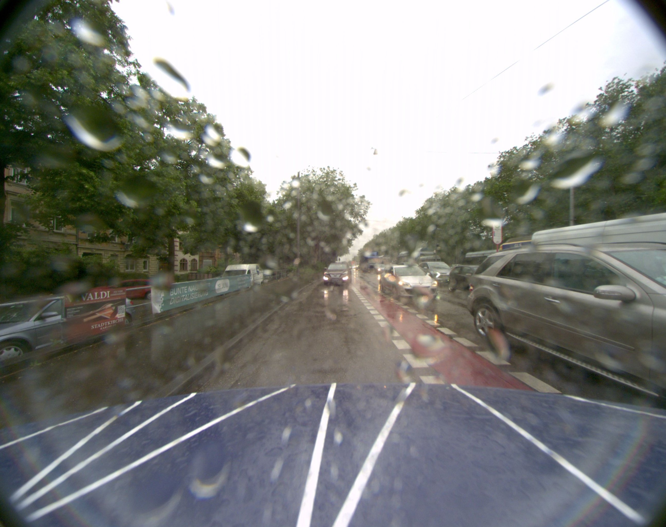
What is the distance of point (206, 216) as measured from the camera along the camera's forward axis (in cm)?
1974

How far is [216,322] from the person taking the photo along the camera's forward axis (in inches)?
254

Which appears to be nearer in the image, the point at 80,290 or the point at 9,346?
the point at 9,346

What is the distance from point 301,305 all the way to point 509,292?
7349 millimetres

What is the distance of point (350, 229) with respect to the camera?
48.1m

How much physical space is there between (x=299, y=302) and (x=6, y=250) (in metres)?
11.0

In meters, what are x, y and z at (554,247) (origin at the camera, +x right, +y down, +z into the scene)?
(6.06, -0.51, 6.44)

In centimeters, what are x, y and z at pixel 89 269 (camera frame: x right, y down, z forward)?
(-1888, 28, 1800)

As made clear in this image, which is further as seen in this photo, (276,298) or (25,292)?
(25,292)

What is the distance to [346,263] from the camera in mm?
19657

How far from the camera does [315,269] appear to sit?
1630 inches

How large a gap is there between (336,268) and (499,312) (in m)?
12.9

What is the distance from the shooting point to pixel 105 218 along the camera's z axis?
865 cm

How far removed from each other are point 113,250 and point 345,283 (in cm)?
2942

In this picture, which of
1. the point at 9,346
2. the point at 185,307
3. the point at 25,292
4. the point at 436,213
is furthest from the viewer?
the point at 436,213

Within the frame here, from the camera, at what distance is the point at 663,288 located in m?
3.17

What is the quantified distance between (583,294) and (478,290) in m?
2.14

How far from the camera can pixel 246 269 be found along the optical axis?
18.8m

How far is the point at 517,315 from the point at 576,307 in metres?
0.96

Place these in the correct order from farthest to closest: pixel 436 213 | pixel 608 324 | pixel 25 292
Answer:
pixel 436 213, pixel 25 292, pixel 608 324

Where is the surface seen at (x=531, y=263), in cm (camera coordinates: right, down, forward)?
(317, -4, 375)

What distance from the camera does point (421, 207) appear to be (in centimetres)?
7772

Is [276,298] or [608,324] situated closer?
[608,324]
